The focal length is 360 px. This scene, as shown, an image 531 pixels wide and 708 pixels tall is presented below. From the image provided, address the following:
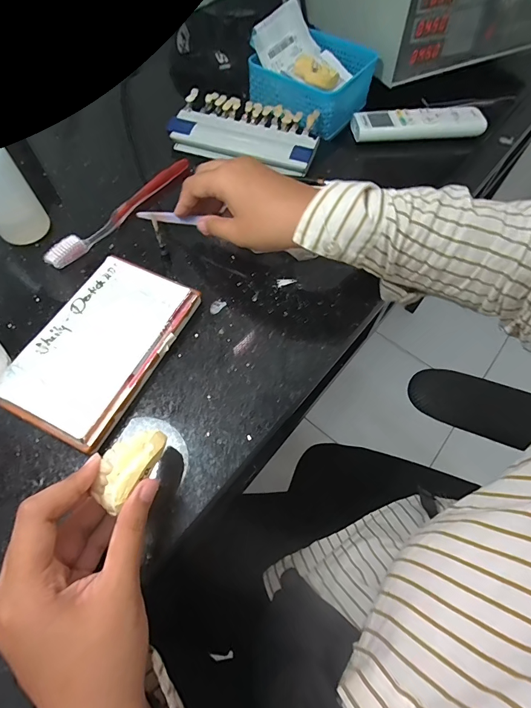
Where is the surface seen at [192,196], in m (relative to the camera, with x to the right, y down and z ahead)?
(-0.062, -0.134, 0.304)

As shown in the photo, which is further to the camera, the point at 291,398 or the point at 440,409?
the point at 440,409

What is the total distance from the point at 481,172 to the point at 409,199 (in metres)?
0.368

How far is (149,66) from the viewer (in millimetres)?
580

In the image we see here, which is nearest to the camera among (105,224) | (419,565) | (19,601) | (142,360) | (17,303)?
(19,601)

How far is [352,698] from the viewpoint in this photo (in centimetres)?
19.2

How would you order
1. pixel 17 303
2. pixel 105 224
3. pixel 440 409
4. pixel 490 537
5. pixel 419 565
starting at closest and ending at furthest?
1. pixel 490 537
2. pixel 419 565
3. pixel 17 303
4. pixel 105 224
5. pixel 440 409

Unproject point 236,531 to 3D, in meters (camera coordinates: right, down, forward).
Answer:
(-0.042, 0.256, 0.517)

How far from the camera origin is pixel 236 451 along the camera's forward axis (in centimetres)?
26.3

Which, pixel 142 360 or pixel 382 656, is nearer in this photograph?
pixel 382 656

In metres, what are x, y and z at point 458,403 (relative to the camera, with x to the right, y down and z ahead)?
(0.228, 0.058, 0.420)

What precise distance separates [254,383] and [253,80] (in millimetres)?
408

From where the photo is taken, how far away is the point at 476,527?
0.201 metres

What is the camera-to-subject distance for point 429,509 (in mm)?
374

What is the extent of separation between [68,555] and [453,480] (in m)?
0.566

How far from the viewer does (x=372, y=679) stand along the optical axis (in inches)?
7.54

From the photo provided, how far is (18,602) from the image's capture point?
0.159 m

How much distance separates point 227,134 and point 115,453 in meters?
0.376

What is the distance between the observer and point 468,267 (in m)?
0.267

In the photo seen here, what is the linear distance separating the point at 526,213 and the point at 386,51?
0.368 metres

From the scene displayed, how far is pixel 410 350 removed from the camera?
116.4 cm

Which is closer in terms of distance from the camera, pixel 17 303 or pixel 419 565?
pixel 419 565

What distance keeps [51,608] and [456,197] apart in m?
0.350
